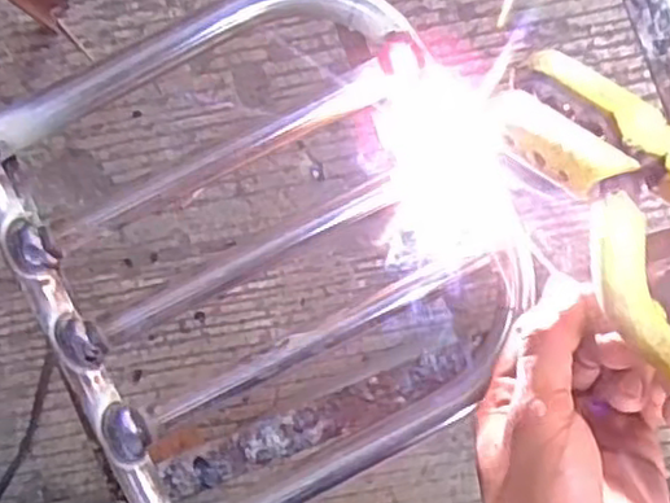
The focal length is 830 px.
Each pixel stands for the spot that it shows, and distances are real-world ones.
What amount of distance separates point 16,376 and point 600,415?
54.5 cm

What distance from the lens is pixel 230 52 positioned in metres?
0.719

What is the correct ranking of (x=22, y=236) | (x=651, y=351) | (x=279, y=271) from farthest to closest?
(x=279, y=271) > (x=22, y=236) > (x=651, y=351)

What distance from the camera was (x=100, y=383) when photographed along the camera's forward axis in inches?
16.19

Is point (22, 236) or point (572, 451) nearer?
point (572, 451)

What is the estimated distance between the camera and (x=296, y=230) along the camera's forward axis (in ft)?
1.401

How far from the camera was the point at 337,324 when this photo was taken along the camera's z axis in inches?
16.22

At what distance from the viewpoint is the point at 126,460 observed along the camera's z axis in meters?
0.404

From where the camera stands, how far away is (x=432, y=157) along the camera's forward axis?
40.6 cm

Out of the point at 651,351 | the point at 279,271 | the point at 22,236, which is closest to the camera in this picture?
the point at 651,351

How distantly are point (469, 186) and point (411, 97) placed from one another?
2.03 inches

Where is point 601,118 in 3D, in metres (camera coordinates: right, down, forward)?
(0.105, -0.052, 0.334)

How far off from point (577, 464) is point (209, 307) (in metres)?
0.457

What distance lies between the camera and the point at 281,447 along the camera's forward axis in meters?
0.433

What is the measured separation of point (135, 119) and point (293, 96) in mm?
139

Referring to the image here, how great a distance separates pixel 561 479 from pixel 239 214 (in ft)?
1.530

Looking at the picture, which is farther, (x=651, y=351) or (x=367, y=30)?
(x=367, y=30)

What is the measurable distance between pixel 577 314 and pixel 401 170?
0.366 ft

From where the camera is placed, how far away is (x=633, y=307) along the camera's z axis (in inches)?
12.30

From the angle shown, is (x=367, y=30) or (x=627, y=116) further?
(x=367, y=30)

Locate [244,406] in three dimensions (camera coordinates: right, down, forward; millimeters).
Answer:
(-80, 136, 718)

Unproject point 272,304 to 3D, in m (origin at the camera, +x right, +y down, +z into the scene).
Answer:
(-0.054, 0.046, 0.721)

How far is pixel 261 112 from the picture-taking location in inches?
28.80
